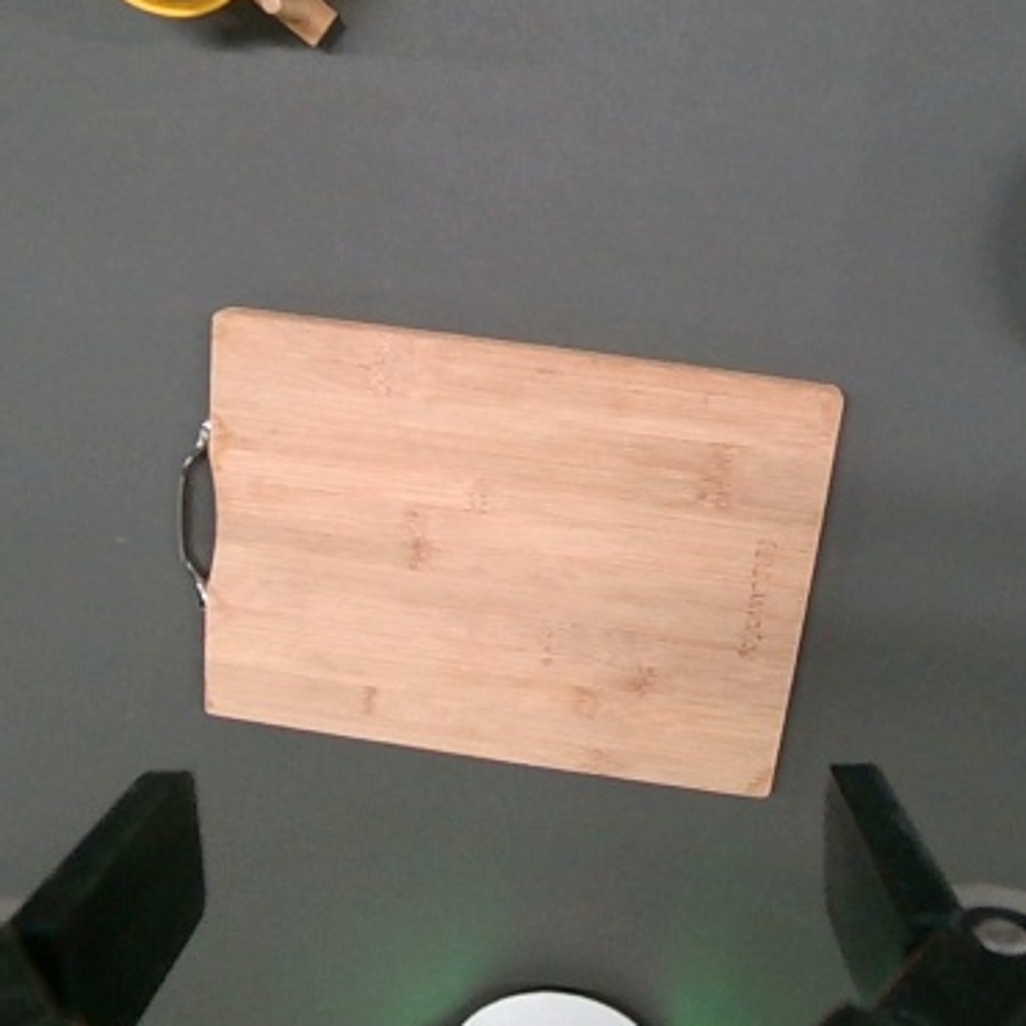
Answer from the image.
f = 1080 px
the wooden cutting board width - 32.3 centimetres
